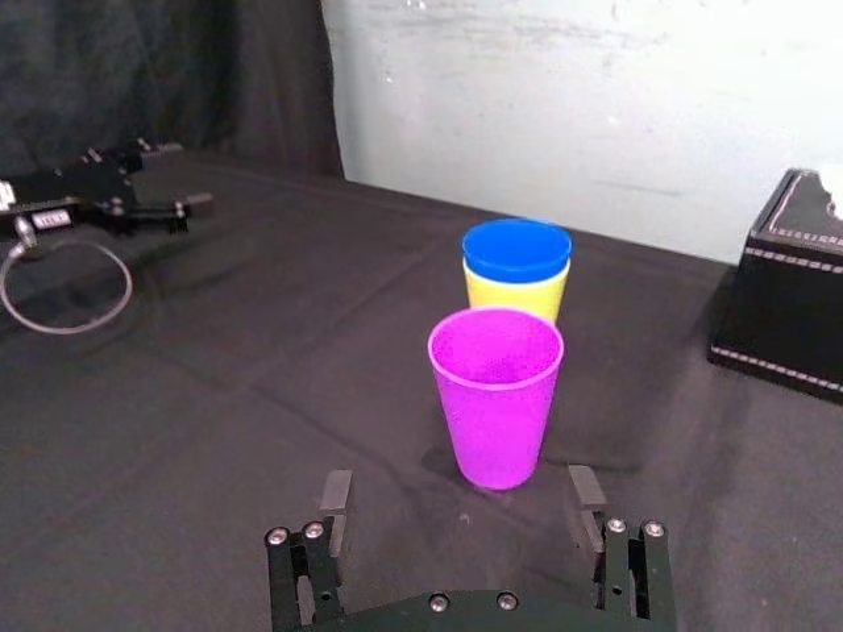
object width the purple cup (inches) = 2.1
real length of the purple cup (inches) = 3.5
